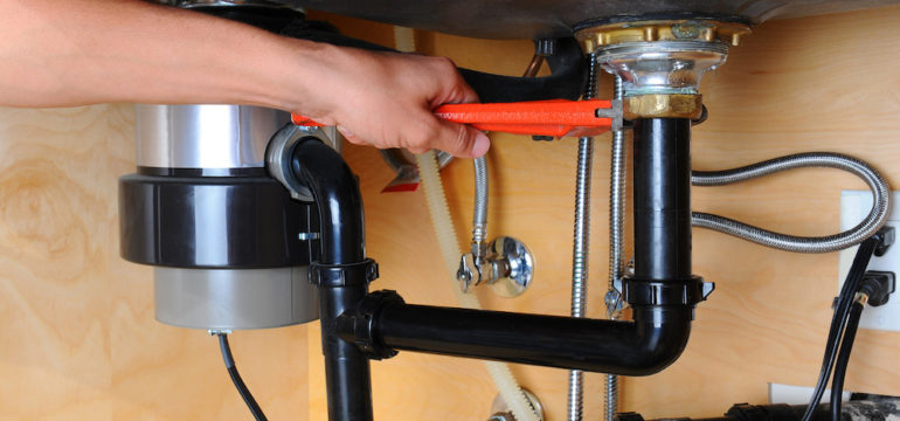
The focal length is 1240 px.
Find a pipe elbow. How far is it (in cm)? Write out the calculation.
Position in the image: (332, 200)
Opposite edges: (310, 137), (354, 262)
Apparent span = √((354 − 310)² + (262 − 137)²) = 133 px
Actual span ≈ 9.7 cm
Depth = focal length × actual span ÷ apparent span = 1240 × 9.7 ÷ 133 = 90.4 cm
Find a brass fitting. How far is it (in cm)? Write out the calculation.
Position in the image: (662, 32)
Opposite edges: (575, 36), (748, 29)
Apparent span = √((748 − 575)² + (36 − 29)²) = 173 px
Actual span ≈ 11.0 cm
Depth = focal length × actual span ÷ apparent span = 1240 × 11.0 ÷ 173 = 78.8 cm
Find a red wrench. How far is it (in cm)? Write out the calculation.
Position in the image: (530, 116)
Opposite edges: (291, 118), (621, 116)
Apparent span = √((621 − 291)² + (118 − 116)²) = 330 px
Actual span ≈ 20.7 cm
Depth = focal length × actual span ÷ apparent span = 1240 × 20.7 ÷ 330 = 77.8 cm
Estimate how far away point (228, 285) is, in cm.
97.0
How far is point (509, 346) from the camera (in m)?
0.812
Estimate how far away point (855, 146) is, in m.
0.962
